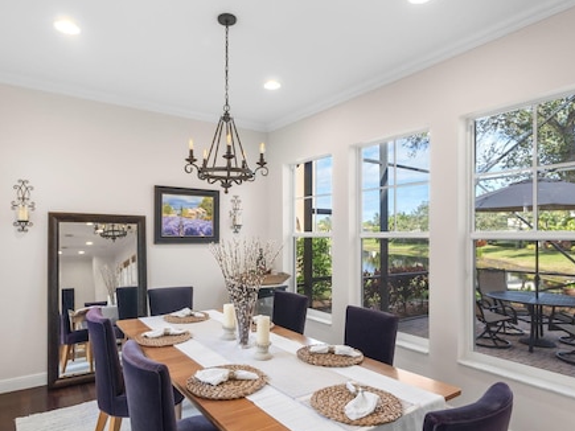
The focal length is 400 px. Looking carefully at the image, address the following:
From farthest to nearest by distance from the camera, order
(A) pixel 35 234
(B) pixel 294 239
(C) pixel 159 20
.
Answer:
(B) pixel 294 239, (A) pixel 35 234, (C) pixel 159 20

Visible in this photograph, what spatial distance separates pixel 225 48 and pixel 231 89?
85 centimetres

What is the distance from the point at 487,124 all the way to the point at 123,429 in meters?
3.52

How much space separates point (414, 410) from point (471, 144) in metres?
2.18

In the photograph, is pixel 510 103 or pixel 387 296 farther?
pixel 387 296

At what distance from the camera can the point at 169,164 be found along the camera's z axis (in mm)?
4447

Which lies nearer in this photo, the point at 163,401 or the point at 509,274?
the point at 163,401

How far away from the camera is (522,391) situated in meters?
2.63

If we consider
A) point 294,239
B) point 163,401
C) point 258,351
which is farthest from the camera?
point 294,239

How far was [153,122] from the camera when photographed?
4.37 meters

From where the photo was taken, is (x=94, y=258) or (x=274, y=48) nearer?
(x=274, y=48)

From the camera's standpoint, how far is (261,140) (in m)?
5.23

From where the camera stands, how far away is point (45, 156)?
12.2 feet

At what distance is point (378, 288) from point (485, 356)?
1.18m

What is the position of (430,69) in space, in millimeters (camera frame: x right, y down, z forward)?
(1142, -1169, 3283)

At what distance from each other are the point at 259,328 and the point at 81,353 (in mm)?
2510

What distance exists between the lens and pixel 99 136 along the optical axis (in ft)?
13.2

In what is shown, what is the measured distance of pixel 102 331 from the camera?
226cm

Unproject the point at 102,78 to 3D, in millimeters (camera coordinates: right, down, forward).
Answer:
(-1710, -1254, 3656)

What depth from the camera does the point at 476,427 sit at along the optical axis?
1131 mm

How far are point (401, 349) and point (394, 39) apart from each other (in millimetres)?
2508

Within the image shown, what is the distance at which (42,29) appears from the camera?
9.15 ft

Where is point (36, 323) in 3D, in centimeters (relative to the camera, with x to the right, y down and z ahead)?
(-235, 101, 361)
